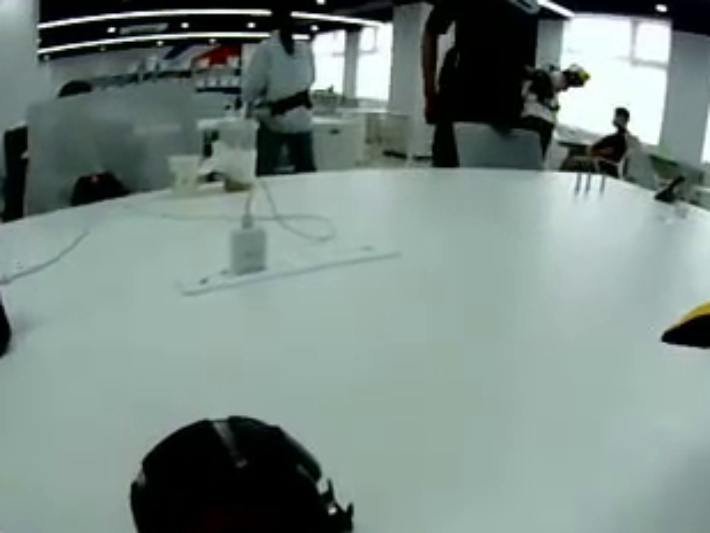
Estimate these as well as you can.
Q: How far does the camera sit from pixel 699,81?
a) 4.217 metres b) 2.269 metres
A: a) 4.217 metres
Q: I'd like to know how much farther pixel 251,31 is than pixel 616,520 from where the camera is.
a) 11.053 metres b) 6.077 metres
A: b) 6.077 metres
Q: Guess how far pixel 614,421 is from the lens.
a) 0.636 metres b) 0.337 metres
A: b) 0.337 metres
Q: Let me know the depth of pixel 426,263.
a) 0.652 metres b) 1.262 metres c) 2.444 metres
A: a) 0.652 metres
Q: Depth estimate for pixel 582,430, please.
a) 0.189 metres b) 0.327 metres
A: b) 0.327 metres
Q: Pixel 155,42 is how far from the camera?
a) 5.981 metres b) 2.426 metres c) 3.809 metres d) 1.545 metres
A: a) 5.981 metres
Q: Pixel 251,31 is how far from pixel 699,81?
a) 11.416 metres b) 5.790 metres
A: b) 5.790 metres
